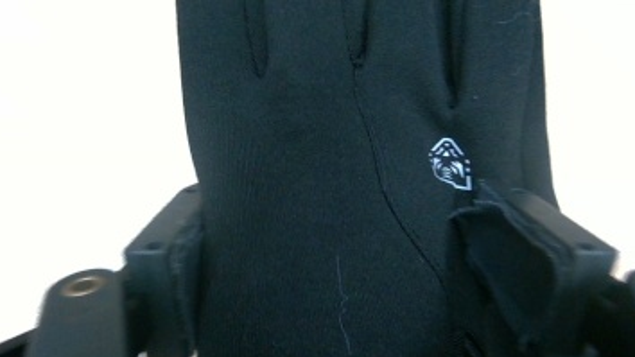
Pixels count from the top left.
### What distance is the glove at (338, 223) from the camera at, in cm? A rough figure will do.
Roughly 9 cm.

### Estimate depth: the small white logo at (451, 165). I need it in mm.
Approximately 98 mm.

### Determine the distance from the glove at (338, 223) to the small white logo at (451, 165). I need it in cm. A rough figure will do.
They're about 3 cm apart.

